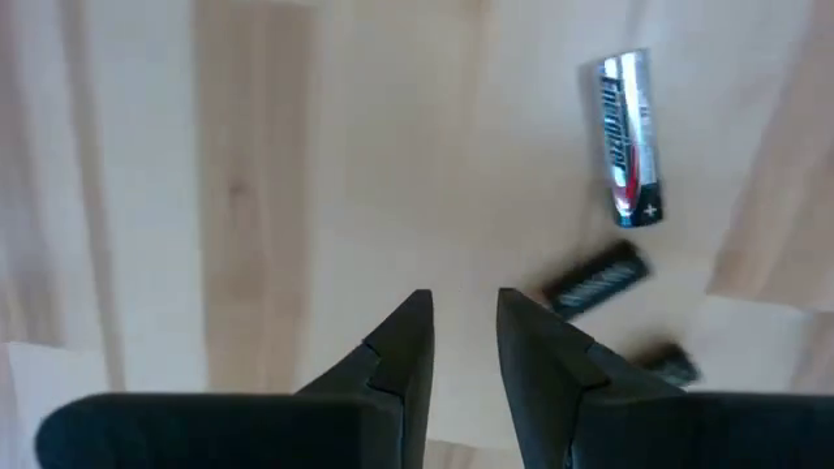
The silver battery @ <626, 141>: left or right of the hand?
Right for the silver battery @ <626, 141>.
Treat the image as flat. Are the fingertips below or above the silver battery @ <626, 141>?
In the image, the fingertips are below the silver battery @ <626, 141>.
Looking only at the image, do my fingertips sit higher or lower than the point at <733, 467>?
In the image, the fingertips appear higher than the point at <733, 467>.
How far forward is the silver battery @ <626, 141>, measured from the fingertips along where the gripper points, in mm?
32 mm.
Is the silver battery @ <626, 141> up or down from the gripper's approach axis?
Move the gripper up.
